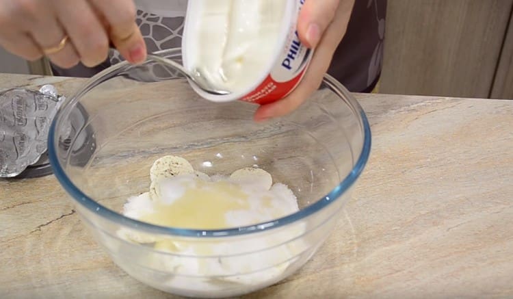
The estimated length of the blue rim of bowl at (209, 234) is 20.6 centimetres.
The nearer to the camera, of the metal spoon at (191, 76) and the blue rim of bowl at (209, 234), is the blue rim of bowl.
